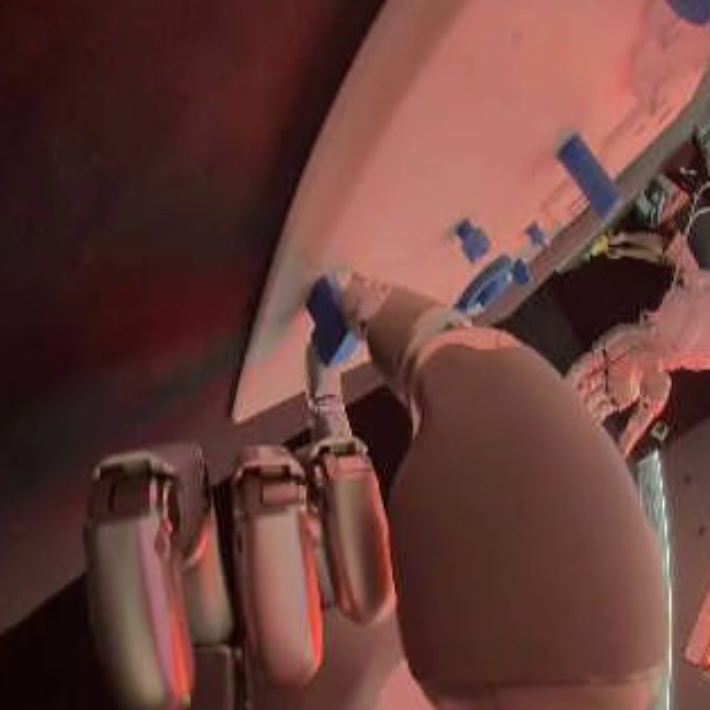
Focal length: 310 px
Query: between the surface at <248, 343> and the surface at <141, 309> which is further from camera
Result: The surface at <248, 343>.
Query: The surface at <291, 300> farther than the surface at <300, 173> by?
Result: Roughly 3.4 cm.
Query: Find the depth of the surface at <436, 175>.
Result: Roughly 9.8 cm.
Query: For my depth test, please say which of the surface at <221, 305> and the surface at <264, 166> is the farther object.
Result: The surface at <221, 305>.
